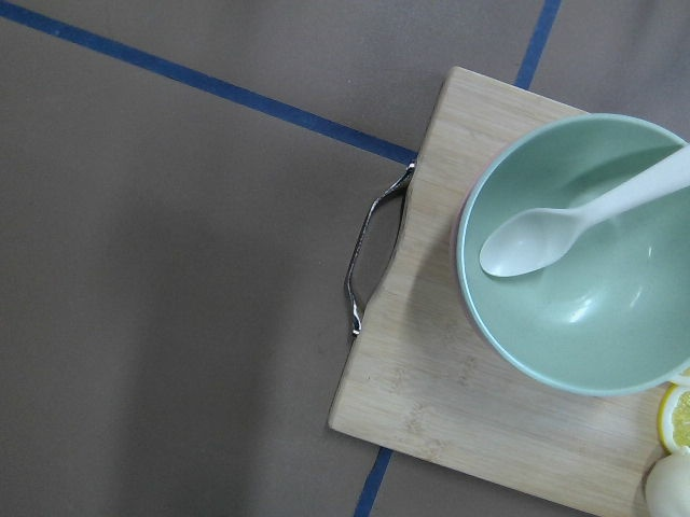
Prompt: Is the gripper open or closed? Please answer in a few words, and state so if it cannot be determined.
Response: Cannot be determined; no gripper is clearly visible.

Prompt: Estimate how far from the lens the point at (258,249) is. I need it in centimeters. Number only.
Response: 31.7

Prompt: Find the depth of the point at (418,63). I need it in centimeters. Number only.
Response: 31.5

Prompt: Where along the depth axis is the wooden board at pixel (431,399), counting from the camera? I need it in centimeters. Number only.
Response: 31.4

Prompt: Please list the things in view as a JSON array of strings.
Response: ["light green bowl", "white spoon", "wooden board with a metal handle", "yellow citrus slice", "rounded off-white object", "blue lines on a grey-brown surface"]

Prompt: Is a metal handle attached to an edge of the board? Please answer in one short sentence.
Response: Yes, a metal handle is attached to one edge of the board.

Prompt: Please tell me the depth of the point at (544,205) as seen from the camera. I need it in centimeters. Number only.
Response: 29.0

